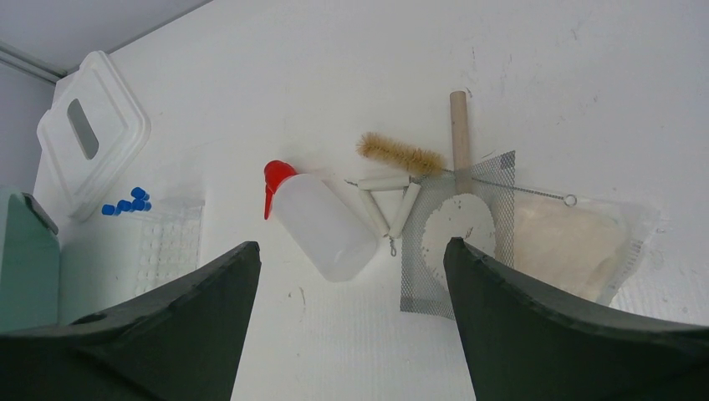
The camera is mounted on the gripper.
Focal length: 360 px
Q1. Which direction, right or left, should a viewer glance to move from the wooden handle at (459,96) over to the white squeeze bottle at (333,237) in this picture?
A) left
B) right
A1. A

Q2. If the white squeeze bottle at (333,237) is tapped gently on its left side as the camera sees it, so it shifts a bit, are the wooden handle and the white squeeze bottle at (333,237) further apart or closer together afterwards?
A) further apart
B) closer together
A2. B

